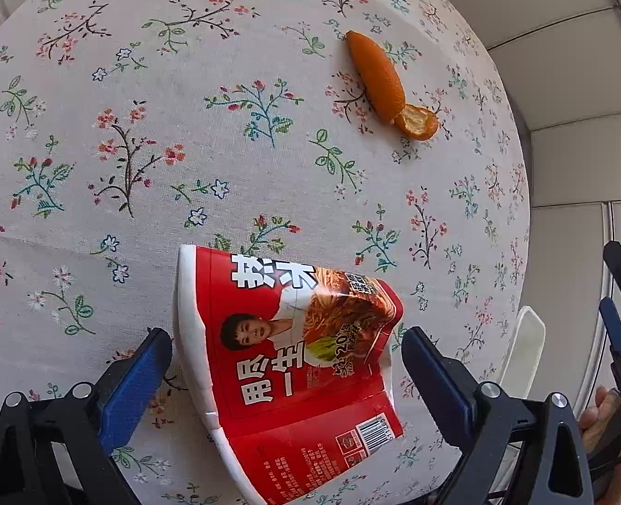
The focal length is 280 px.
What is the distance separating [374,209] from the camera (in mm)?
182

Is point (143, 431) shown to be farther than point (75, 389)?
Yes

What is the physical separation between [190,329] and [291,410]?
0.219ft

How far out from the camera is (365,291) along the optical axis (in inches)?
4.18

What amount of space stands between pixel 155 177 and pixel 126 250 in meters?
0.038

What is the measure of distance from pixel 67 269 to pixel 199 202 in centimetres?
7.7

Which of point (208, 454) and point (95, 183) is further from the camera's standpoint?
point (208, 454)

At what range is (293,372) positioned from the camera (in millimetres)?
114

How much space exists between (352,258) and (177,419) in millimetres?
140

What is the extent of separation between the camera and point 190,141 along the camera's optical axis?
0.418ft

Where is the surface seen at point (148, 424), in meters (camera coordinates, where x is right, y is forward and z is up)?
(-0.087, 0.115, -0.095)

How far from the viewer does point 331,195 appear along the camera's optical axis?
16.6 centimetres

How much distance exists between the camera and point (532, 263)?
30.87 inches

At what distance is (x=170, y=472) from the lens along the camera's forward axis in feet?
0.388

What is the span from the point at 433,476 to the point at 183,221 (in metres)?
0.379

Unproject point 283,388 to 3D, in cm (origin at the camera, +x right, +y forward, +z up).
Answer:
(-1.1, 11.3, -5.9)

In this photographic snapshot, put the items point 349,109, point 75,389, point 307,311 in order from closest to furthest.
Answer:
point 75,389 < point 307,311 < point 349,109

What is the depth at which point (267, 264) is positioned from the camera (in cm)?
9.4

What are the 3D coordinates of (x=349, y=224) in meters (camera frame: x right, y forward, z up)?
(0.024, 0.172, 0.017)

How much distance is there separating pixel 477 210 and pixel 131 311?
11.44 inches

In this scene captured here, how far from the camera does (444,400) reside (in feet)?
0.243

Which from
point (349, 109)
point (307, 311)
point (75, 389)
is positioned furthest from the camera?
point (349, 109)

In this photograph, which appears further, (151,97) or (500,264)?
(500,264)
